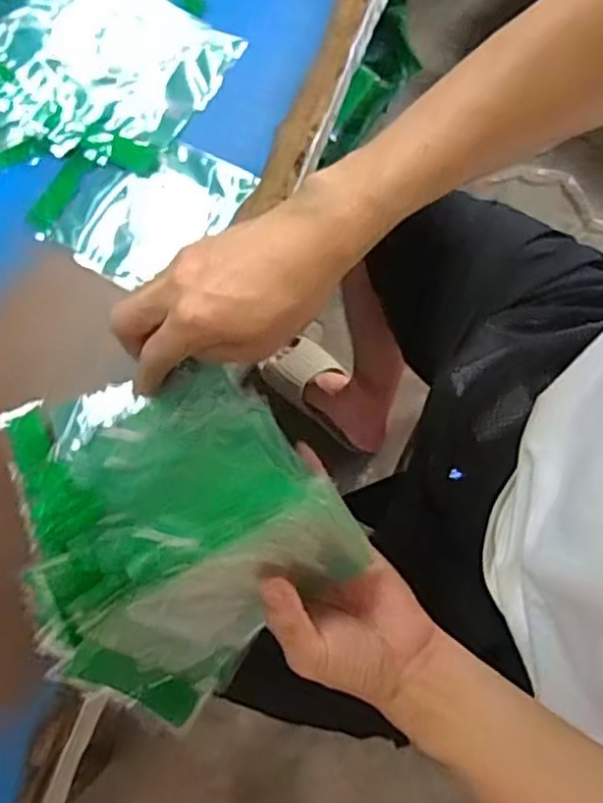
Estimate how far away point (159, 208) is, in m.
0.475
